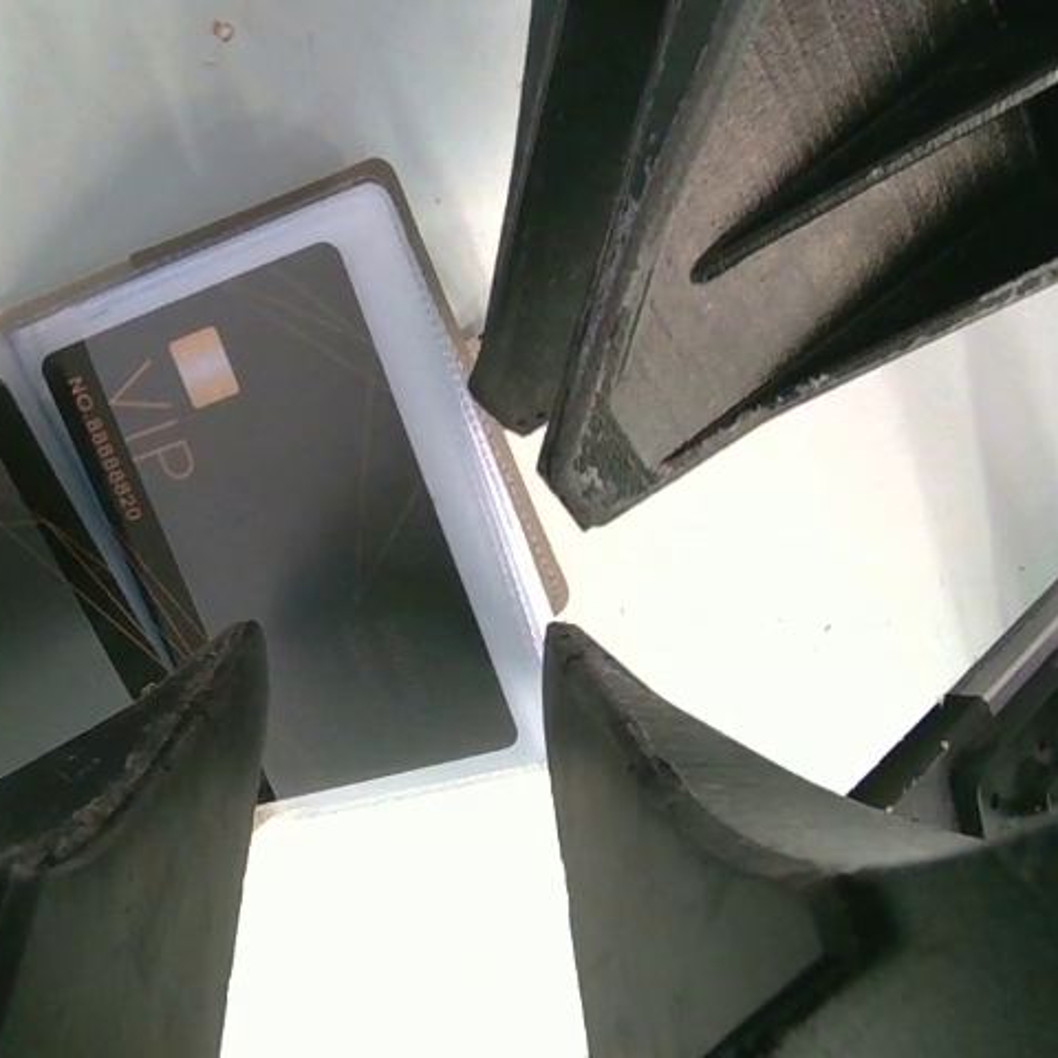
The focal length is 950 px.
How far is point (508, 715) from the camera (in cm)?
15.3
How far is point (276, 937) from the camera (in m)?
0.19
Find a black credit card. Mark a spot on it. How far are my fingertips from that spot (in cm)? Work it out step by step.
Where the fingertips would meet: pixel (402, 645), depth ≈ 14.9 cm
Black credit card: pixel (261, 490), depth ≈ 14.8 cm
Ahead = object depth - fingertip depth = 14.8 - 14.9 = -0.1 cm
Right of the fingertips ≈ -2.2 cm
Down from the fingertips ≈ -2.4 cm
Straight-line distance = √(ahead² + right² + down²) = √((-0.1)² + (-2.2)² + (-2.4)²) = 3.3 cm
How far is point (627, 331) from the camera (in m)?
0.12
